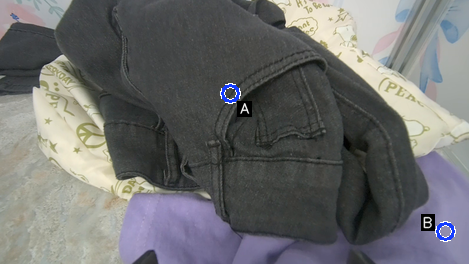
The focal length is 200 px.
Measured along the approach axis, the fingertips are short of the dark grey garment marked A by 8.3 cm.
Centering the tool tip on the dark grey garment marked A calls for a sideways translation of 1.5 cm to the left.
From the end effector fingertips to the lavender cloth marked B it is 14.4 cm.
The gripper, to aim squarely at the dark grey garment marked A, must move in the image up.
